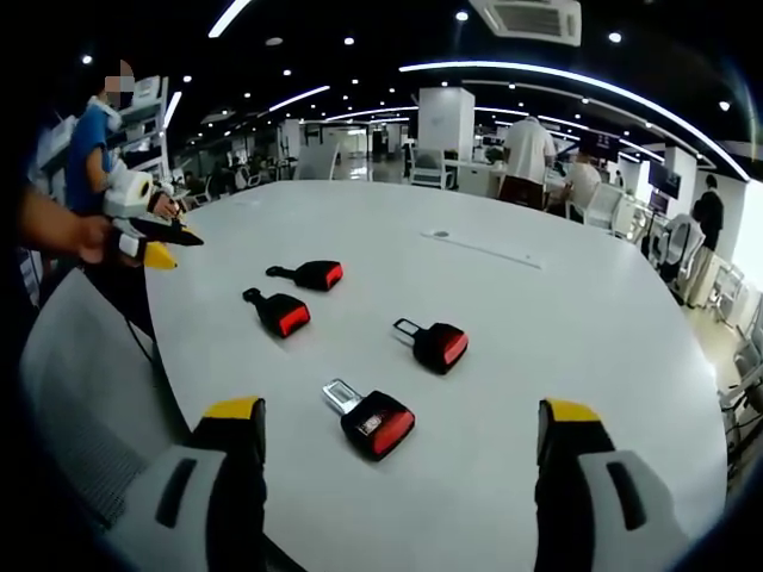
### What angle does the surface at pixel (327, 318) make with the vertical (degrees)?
90

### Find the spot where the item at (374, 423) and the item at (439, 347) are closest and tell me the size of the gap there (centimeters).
6.6

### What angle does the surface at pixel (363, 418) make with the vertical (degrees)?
77

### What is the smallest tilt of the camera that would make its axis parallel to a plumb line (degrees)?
58

